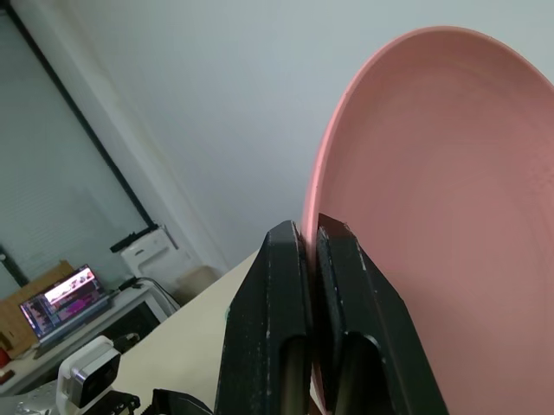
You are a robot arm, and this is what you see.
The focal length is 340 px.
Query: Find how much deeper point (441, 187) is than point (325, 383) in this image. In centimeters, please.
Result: 8 centimeters
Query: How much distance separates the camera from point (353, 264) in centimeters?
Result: 7 centimeters
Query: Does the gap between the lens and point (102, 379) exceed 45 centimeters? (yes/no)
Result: no
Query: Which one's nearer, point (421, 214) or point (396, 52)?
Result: point (396, 52)
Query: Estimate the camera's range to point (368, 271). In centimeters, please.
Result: 7 centimeters
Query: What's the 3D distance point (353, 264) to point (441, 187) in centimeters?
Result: 9 centimeters
